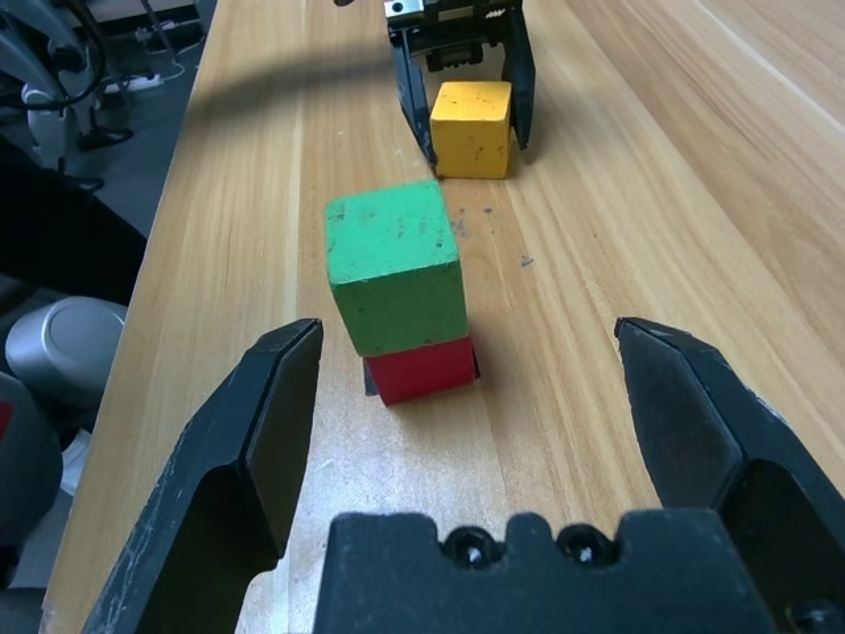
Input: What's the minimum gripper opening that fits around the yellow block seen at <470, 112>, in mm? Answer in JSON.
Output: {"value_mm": 41}
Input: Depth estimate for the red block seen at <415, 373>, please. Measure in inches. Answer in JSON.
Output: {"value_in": 8.0}
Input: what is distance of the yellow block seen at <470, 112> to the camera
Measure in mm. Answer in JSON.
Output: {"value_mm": 274}
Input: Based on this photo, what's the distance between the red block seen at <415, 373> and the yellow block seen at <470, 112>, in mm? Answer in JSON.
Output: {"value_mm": 151}
